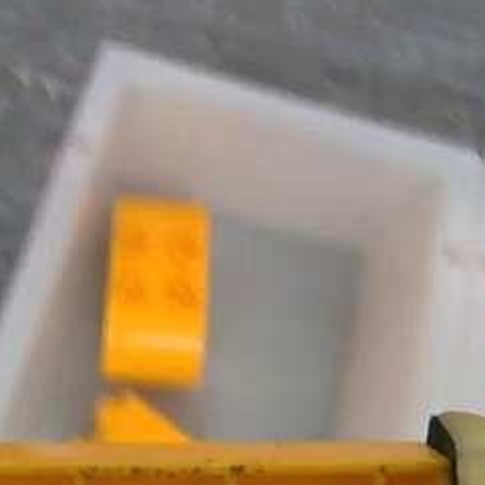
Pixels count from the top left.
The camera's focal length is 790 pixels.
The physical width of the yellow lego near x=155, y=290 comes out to 3cm.
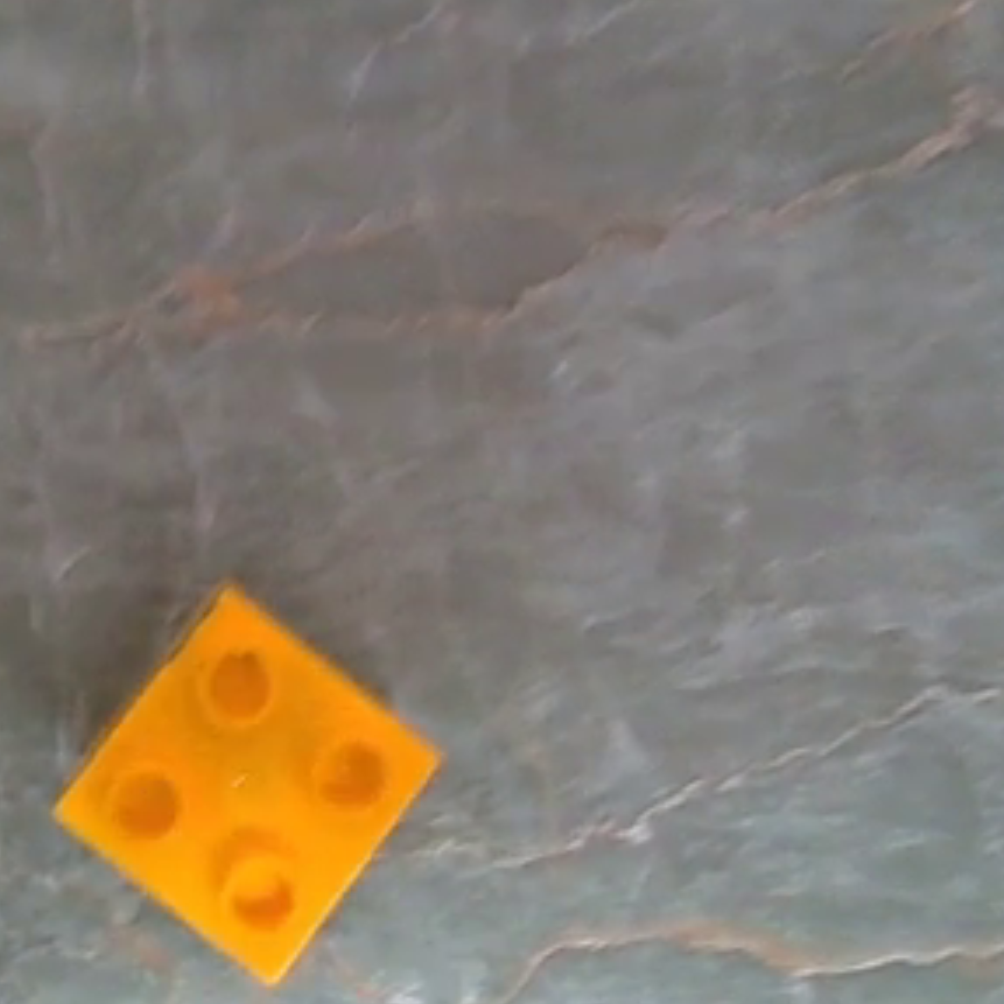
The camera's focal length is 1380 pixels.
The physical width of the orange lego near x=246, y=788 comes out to 3cm.
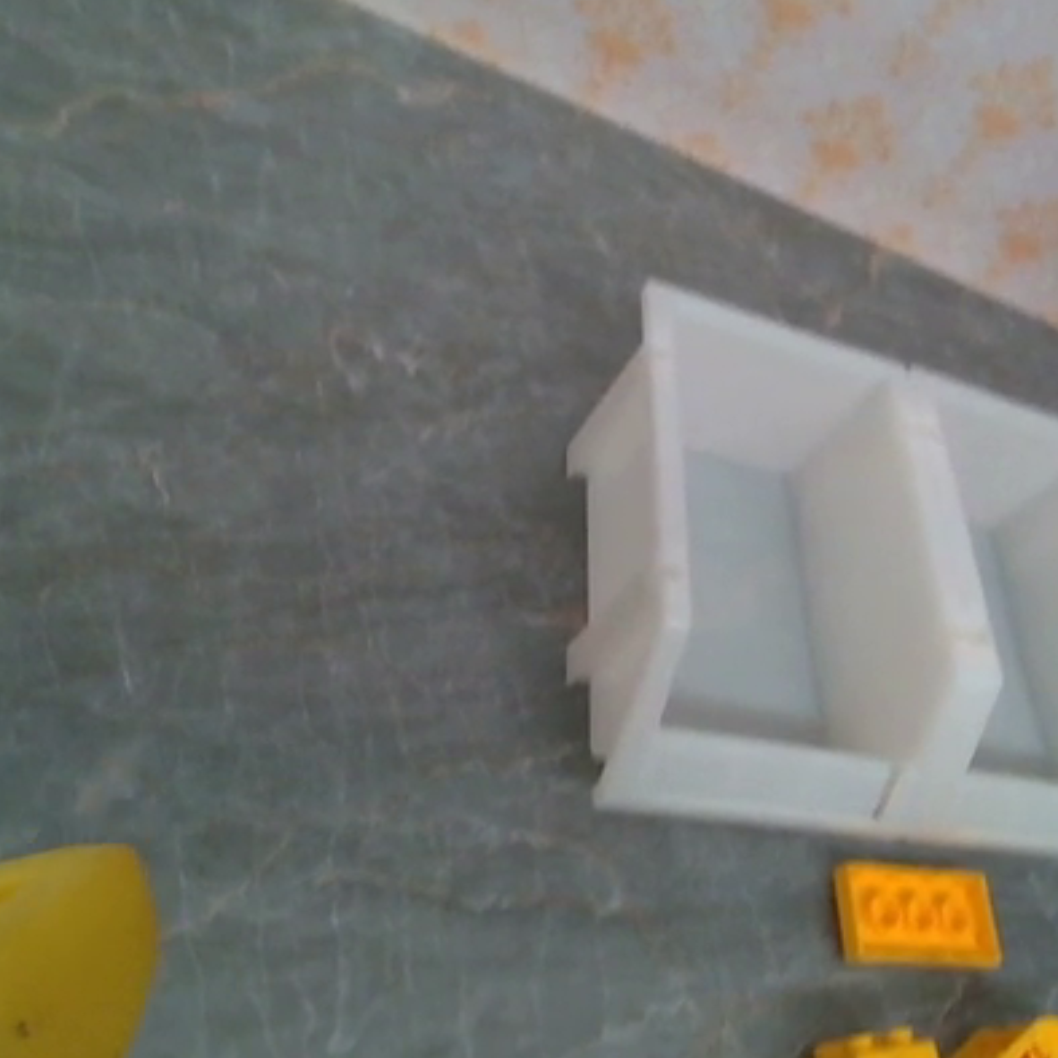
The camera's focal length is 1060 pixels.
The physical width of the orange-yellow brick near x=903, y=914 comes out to 3cm.
